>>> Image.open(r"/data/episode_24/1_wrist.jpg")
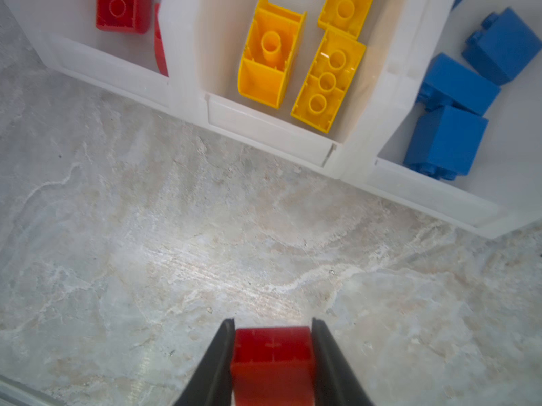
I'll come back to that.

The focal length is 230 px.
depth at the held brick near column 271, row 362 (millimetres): 81
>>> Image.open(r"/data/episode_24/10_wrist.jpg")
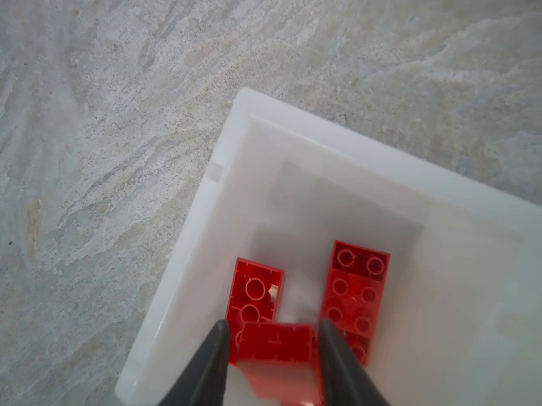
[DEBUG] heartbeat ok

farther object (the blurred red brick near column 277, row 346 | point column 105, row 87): point column 105, row 87
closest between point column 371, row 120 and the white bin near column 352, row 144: white bin near column 352, row 144
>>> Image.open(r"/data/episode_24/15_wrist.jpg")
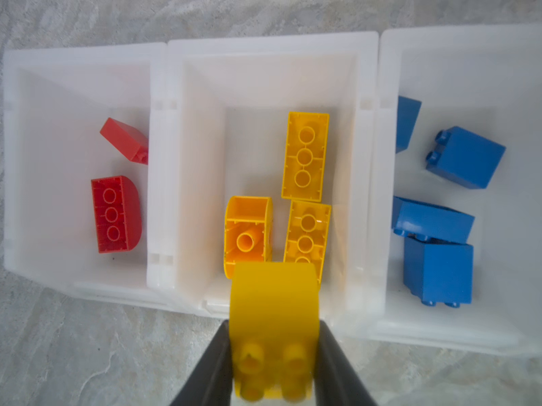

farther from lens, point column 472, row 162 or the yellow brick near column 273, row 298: point column 472, row 162
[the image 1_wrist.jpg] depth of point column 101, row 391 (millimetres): 238
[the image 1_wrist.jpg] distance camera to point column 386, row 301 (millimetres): 207
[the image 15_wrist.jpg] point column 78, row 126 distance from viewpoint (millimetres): 201
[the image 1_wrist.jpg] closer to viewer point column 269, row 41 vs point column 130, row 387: point column 269, row 41
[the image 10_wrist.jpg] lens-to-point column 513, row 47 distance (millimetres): 135
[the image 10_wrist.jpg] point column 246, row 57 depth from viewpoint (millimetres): 180
